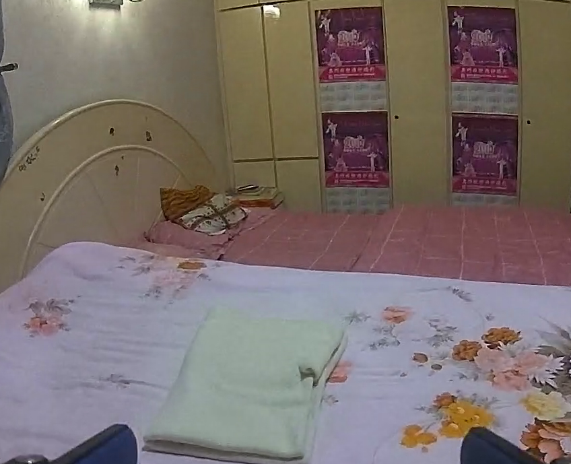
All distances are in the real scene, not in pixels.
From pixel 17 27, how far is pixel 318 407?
1.622 meters

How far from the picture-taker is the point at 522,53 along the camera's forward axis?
2.442 meters

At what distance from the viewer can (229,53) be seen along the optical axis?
2927 millimetres

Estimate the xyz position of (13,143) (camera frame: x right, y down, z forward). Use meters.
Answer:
(-0.905, -0.326, 1.493)

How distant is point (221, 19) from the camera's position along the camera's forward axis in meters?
2.869

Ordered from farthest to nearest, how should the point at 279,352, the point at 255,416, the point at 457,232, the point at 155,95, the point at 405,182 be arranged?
1. the point at 405,182
2. the point at 155,95
3. the point at 457,232
4. the point at 279,352
5. the point at 255,416

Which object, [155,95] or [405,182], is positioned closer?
[155,95]

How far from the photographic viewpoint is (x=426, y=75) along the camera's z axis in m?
2.640

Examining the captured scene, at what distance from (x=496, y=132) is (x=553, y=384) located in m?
2.361

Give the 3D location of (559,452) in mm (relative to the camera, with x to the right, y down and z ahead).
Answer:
(287, 220, 428)

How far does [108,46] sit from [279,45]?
1168mm

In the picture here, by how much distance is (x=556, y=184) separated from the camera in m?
2.584

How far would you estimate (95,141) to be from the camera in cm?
182.2

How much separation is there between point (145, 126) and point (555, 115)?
2144mm

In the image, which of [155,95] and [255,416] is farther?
[155,95]

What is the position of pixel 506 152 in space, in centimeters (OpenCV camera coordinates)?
(123.3, -48.4, 262.6)

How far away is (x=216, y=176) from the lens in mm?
2861

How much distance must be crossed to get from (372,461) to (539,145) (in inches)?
102.26

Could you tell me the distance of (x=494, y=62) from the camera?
2.508 meters

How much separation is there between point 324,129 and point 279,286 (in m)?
2.151

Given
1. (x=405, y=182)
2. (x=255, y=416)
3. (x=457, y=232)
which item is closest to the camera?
(x=255, y=416)

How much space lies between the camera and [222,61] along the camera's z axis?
9.666 ft

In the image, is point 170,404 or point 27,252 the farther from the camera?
point 27,252
